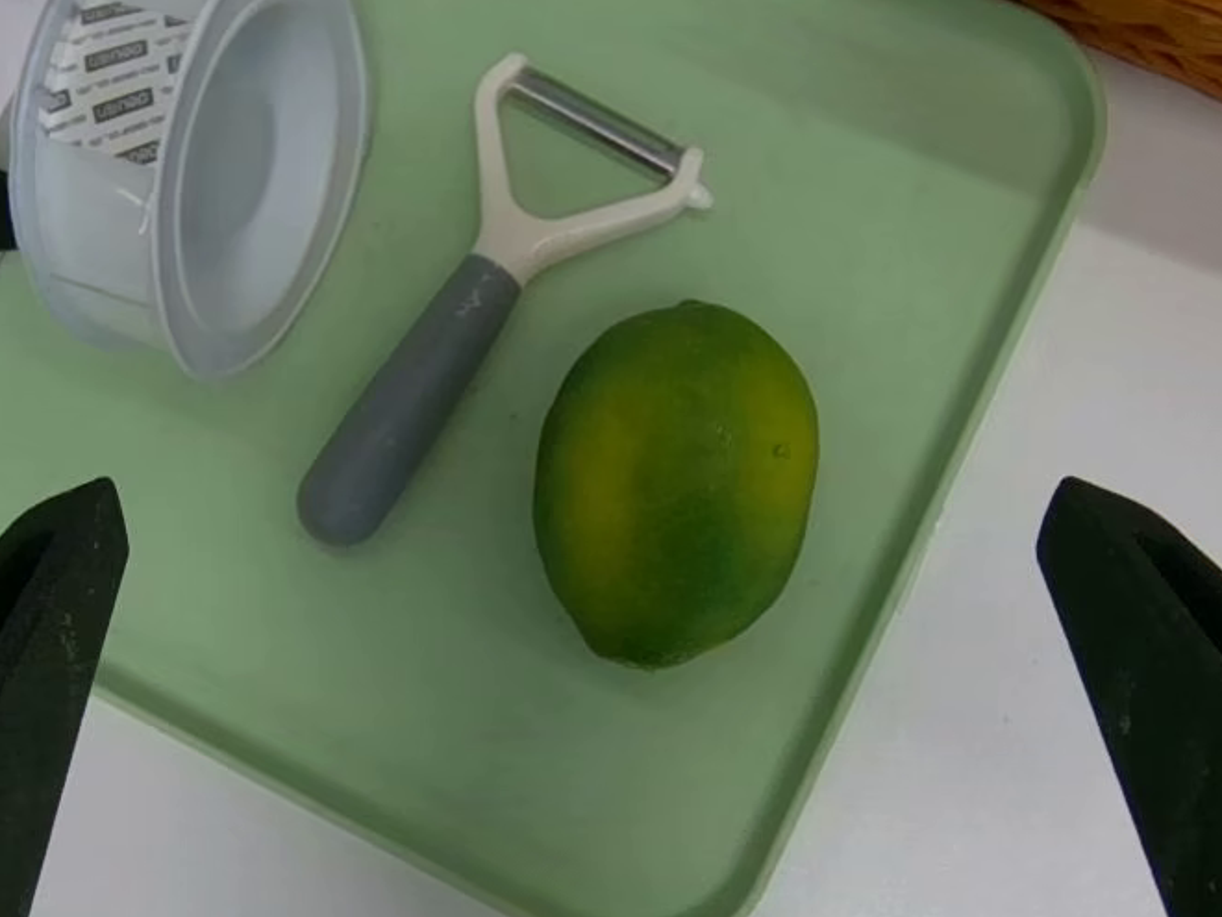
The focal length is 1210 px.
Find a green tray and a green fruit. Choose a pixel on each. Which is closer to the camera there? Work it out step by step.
Green tray: at (378, 671), depth ≈ 32.2 cm
Green fruit: at (682, 421), depth ≈ 25.5 cm
Depths: 25.5 < 32.2
Closer to the camera: green fruit
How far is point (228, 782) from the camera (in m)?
0.324
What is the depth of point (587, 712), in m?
0.312
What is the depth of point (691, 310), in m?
0.271
